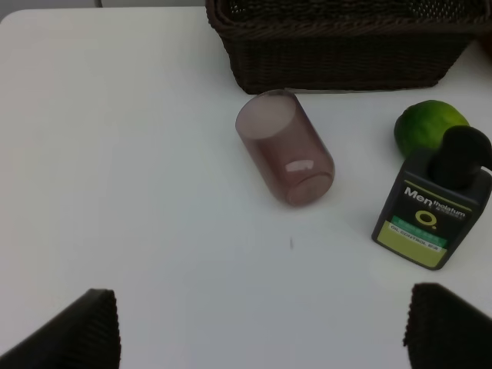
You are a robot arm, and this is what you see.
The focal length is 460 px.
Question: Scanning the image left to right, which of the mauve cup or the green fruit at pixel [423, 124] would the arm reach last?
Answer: the green fruit

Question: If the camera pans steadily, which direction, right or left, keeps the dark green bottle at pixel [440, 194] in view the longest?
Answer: right

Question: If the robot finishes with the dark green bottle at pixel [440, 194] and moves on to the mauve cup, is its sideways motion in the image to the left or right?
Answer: left

